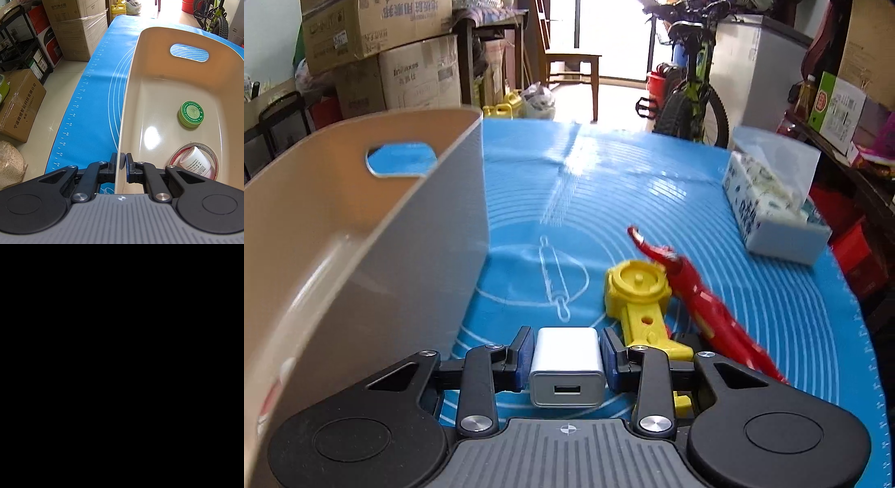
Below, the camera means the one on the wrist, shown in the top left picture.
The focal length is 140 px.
does the white bottle at x=197, y=161 exceed 30 cm in distance from the camera
[a] No [b] Yes
Answer:
[a]
Do you think the blue mat at x=92, y=93 or the green ointment tin at x=191, y=114 is closer to the camera?
[a] the green ointment tin [b] the blue mat
Answer:
[a]
camera distance: the tape roll at x=213, y=159 less than point x=97, y=19?
[a] Yes [b] No
Answer:
[a]
what depth is point x=9, y=166 at
[a] 52.6 cm [b] 37.1 cm
Answer:
[a]
What is the distance between the camera and point x=173, y=120?
[a] 35.5 cm [b] 11.8 cm [c] 17.1 cm [d] 24.6 cm
Answer:
[d]
Would you say point x=229, y=98 or point x=189, y=157 is farther from the camera?
[a] point x=189, y=157 [b] point x=229, y=98
Answer:
[b]
What's the as-the-crow-flies distance from the green ointment tin at x=191, y=114 to the tape roll at x=213, y=159?
[a] 4.2 cm [b] 0.9 cm [c] 2.0 cm [d] 9.1 cm
Answer:
[d]
What's the camera's distance to point x=184, y=138?
[a] 23.1 cm [b] 46.0 cm
Answer:
[a]
